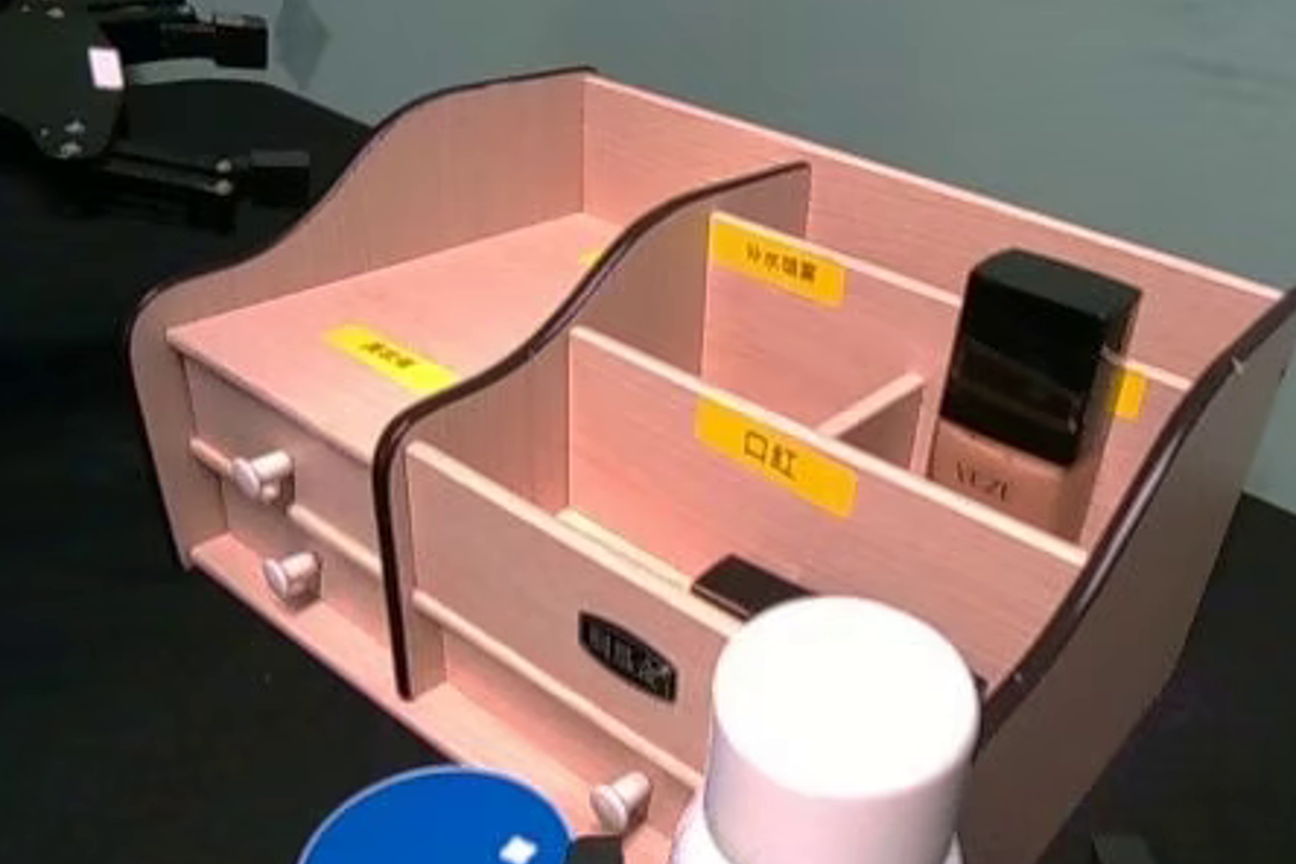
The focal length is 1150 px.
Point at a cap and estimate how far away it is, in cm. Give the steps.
Location: (847, 702)
Edge pixels: (712, 722), (962, 780)
Size in the image = sqrt((962 - 712)^2 + (780 - 722)^2) = 257 px
True size ≈ 3.2 cm
Depth = focal length * true size / size in the image = 1150 * 3.2 / 257 = 14.3 cm
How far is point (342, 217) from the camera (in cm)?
37.3
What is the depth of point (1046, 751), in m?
0.258
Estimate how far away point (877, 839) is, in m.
0.140
